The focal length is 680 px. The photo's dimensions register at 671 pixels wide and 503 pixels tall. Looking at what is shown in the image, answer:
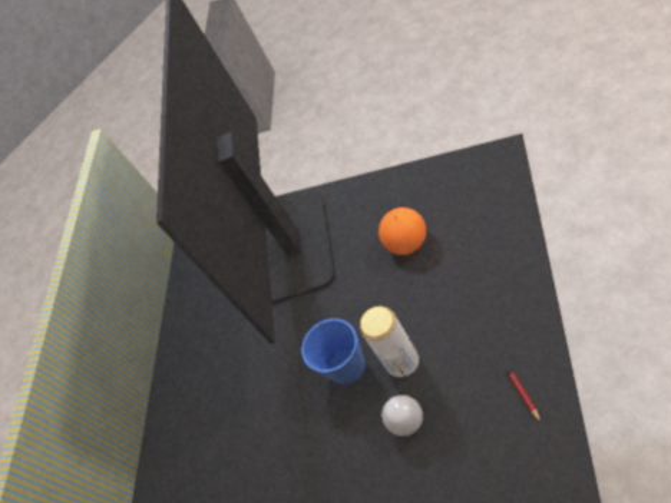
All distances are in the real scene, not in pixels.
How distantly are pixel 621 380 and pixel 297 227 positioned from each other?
1057 millimetres

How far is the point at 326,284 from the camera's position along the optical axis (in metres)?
1.178

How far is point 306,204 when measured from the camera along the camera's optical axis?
129.8 cm

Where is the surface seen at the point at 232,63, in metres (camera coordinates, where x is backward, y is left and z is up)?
(-2.639, 0.397, 0.725)

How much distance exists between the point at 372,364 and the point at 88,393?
0.445m

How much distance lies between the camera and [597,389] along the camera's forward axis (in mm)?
1828

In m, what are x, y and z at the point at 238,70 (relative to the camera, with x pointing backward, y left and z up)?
(-2.682, 0.381, 0.709)

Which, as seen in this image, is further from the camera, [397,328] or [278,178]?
[278,178]

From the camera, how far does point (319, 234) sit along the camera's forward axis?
4.082ft

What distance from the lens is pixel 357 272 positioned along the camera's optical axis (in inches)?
46.34

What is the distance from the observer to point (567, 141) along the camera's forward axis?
231.8cm

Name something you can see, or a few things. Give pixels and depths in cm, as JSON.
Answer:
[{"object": "monitor", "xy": [227, 187], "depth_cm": 104.1}, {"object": "can", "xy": [389, 341], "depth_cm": 94.7}, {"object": "ball", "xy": [402, 416], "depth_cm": 94.4}, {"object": "cup", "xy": [333, 351], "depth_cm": 109.1}]

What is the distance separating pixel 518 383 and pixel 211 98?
0.646 metres

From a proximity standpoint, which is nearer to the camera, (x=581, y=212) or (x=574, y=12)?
(x=581, y=212)

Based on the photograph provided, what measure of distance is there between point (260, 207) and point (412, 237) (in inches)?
9.98

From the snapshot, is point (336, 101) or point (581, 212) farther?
point (336, 101)

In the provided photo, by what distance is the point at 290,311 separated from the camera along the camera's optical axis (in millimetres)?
1181

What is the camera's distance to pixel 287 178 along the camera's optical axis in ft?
8.856
